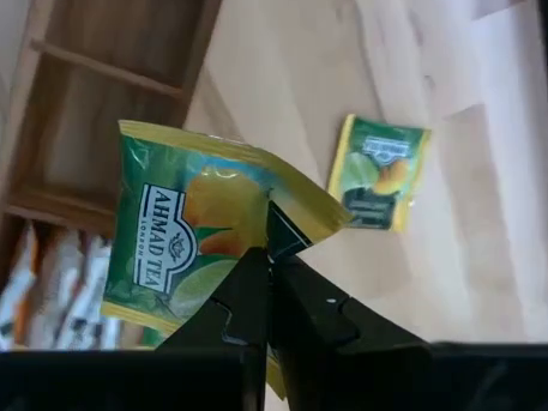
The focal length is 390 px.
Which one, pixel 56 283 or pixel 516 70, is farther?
pixel 516 70

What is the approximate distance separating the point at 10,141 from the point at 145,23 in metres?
0.096

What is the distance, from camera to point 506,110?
296 mm

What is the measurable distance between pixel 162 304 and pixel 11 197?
0.393ft

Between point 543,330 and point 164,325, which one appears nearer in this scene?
point 164,325

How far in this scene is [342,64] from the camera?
0.830ft

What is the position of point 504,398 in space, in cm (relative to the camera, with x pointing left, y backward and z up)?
(-2.1, -3.8, -1.8)

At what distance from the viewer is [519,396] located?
3.8 cm

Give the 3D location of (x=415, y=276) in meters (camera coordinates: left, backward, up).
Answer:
(-0.107, -0.310, -0.054)

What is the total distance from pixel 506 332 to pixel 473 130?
0.183 metres

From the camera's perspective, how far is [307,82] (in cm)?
24.9

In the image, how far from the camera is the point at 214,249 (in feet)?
0.356

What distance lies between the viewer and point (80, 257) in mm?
176

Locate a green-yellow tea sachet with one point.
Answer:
[198,259]

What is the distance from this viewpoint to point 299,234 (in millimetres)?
98

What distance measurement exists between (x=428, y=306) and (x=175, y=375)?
323 millimetres

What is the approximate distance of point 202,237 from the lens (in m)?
0.108

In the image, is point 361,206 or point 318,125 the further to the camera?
point 361,206
